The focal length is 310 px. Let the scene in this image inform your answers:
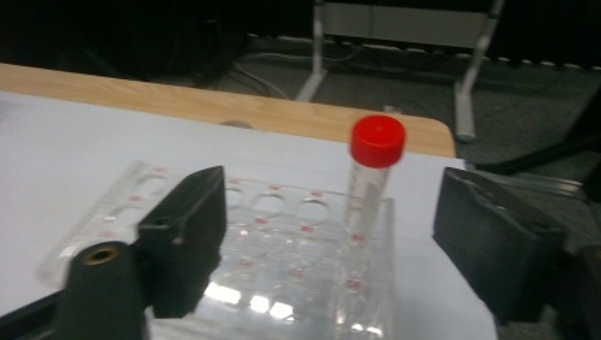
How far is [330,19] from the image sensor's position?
1510 millimetres

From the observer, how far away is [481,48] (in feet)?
4.373

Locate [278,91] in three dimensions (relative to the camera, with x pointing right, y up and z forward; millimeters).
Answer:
(-113, 413, 1628)

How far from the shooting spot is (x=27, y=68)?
502 mm

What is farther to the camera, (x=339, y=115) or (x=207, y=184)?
(x=339, y=115)

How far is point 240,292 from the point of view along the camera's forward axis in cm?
13.4

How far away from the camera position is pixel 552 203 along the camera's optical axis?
1.048 metres

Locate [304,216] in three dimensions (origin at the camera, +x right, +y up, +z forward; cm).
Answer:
(0.2, -2.4, 15.8)

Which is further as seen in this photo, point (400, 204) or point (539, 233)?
point (400, 204)

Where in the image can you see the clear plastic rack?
[233, 234]

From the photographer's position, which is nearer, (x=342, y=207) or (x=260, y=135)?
(x=342, y=207)

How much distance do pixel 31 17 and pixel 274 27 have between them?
4.215ft

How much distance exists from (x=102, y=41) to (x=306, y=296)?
1657 mm

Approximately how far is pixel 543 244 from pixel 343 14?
1615mm

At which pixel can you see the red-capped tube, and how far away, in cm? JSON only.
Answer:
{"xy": [369, 184], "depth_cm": 12.9}

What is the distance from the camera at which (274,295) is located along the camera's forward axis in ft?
0.429

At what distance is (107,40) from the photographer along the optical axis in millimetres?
1369

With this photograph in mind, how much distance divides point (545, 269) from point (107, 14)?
5.415 ft

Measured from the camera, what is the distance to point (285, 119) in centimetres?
38.1
